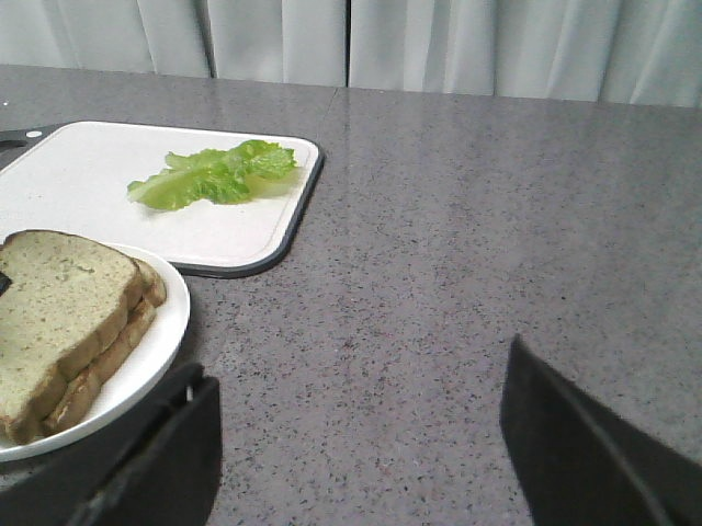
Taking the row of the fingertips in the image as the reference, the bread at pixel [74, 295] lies above it.
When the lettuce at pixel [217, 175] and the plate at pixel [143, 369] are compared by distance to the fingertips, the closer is the plate.
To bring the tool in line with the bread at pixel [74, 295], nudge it left.
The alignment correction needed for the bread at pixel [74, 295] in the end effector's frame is 7.0 inches left and 3.0 inches down.
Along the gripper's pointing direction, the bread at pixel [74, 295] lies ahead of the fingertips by 8.4 inches.
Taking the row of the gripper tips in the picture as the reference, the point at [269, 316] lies above it.
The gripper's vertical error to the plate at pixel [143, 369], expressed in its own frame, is 4.5 inches down.
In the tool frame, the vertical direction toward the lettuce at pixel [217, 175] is down.
